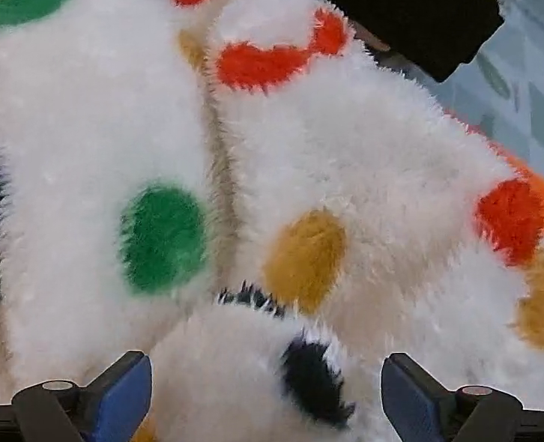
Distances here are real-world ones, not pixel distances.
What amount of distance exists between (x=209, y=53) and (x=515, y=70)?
1.555 feet

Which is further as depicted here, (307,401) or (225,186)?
(225,186)

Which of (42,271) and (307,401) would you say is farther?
(42,271)

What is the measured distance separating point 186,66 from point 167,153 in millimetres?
37

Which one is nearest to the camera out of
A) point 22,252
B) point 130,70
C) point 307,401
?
point 307,401

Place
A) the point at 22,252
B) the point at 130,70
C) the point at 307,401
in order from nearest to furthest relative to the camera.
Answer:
the point at 307,401 → the point at 22,252 → the point at 130,70

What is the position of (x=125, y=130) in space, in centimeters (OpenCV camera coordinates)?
(-5.3, -3.3, 19.7)

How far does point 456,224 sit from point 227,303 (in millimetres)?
83

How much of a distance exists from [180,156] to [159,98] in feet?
0.078

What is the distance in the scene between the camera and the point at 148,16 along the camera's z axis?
217mm

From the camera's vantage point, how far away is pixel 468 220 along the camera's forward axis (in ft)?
0.621

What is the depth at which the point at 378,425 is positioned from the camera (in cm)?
16.4

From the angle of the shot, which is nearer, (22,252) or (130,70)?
(22,252)

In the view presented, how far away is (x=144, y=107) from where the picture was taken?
0.200 metres

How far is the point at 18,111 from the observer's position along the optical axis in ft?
0.628

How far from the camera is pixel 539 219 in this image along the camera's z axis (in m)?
0.194

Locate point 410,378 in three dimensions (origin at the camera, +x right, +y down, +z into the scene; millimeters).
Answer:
(30, 34, 114)

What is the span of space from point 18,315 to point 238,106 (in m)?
0.107

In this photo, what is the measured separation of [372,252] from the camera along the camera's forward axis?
0.195 m

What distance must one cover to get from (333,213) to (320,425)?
7.5 centimetres

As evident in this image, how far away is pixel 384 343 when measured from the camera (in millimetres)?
177

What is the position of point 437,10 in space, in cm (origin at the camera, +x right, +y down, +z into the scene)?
(11.8, -15.0, 36.9)

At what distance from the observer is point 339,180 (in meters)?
0.201
